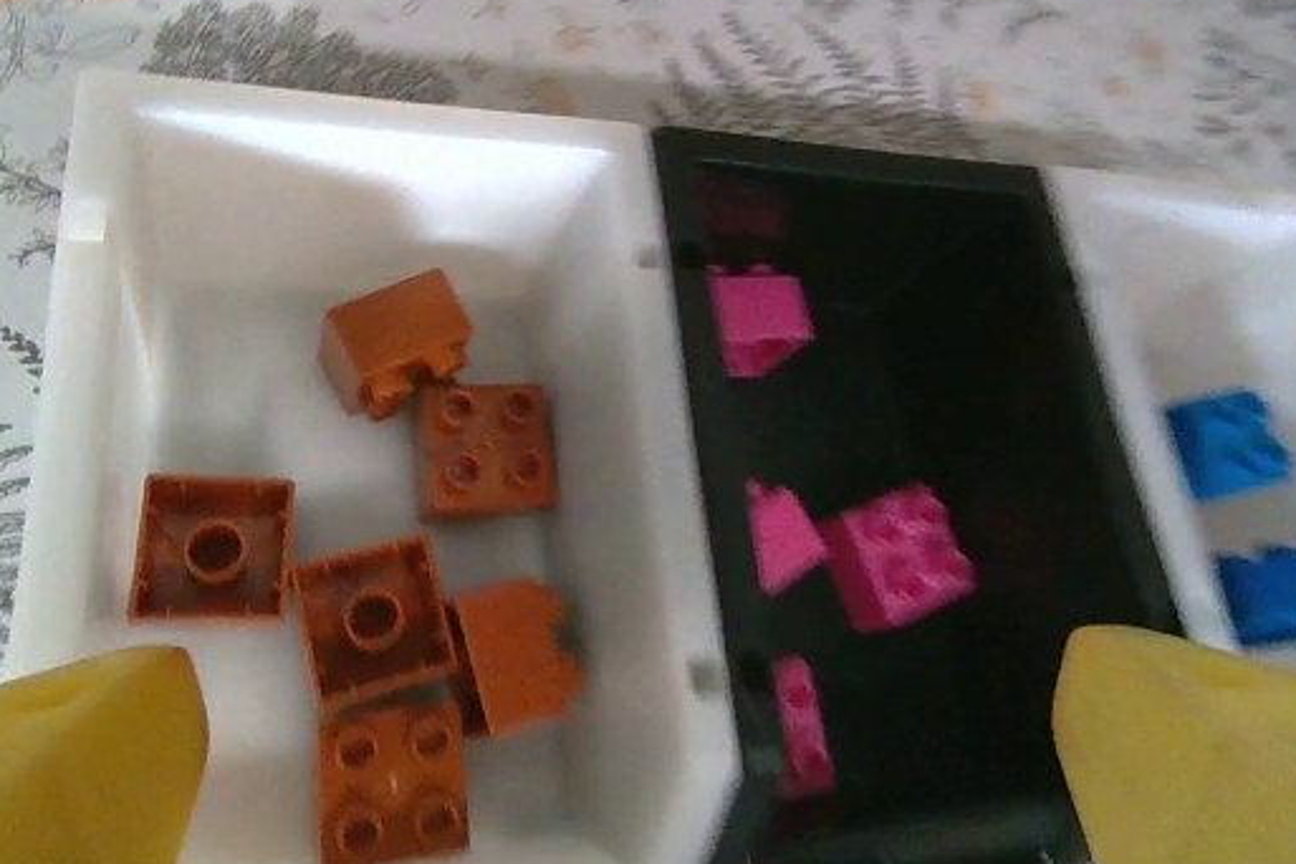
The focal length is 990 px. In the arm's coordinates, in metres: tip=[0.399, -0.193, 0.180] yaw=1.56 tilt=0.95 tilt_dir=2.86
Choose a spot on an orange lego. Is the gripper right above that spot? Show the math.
Orange lego: at (390, 339)
Spot straight below the gripper: (398, 754)
Error right in the picture ≈ -0.011 m
Error up in the picture ≈ 0.091 m
Picture right, in the arm's axes = (cos(yaw), sin(yaw)) = (cos(1.56), sin(1.56)) = (0.011, 1.000)
Picture up, in the arm's axes = (-sin(yaw), cos(yaw)) = (-1.000, 0.011)
Move = error right × picture right + error up × picture up = -0.011 × (0.011, 1.000) + 0.091 × (-1.000, 0.011) = (-0.091, -0.010) m
Target = tip + move = (0.399, -0.193) + (-0.091, -0.010) = (0.308, -0.203) m
Distance to move = √((-0.091)² + (-0.010)²) = 0.092 m
Lined up (within 0.02 m)? 0.092 ≥ 0.02, so no
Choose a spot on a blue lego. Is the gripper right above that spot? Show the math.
Blue lego: at (1234, 453)
Spot straight below the gripper: (398, 754)
Error right in the picture ≈ 0.250 m
Error up in the picture ≈ 0.087 m
Picture right, in the arm's axes = (cos(yaw), sin(yaw)) = (cos(1.56), sin(1.56)) = (0.011, 1.000)
Picture up, in the arm's axes = (-sin(yaw), cos(yaw)) = (-1.000, 0.011)
Move = error right × picture right + error up × picture up = 0.250 × (0.011, 1.000) + 0.087 × (-1.000, 0.011) = (-0.084, 0.251) m
Target = tip + move = (0.399, -0.193) + (-0.084, 0.251) = (0.315, 0.058) m
Distance to move = √((-0.084)² + 0.251²) = 0.265 m
Lined up (within 0.02 m)? 0.265 ≥ 0.02, so no
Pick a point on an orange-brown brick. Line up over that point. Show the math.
Orange-brown brick: at (486, 458)
Spot straight below the gripper: (398, 754)
Error right in the picture ≈ 0.016 m
Error up in the picture ≈ 0.068 m
Picture right, in the arm's axes = (cos(yaw), sin(yaw)) = (cos(1.56), sin(1.56)) = (0.011, 1.000)
Picture up, in the arm's axes = (-sin(yaw), cos(yaw)) = (-1.000, 0.011)
Move = error right × picture right + error up × picture up = 0.016 × (0.011, 1.000) + 0.068 × (-1.000, 0.011) = (-0.068, 0.017) m
Target = tip + move = (0.399, -0.193) + (-0.068, 0.017) = (0.331, -0.176) m
Distance to move = √((-0.068)² + 0.017²) = 0.070 m
Lined up already (within 0.02 m)? 0.070 ≥ 0.02, so no
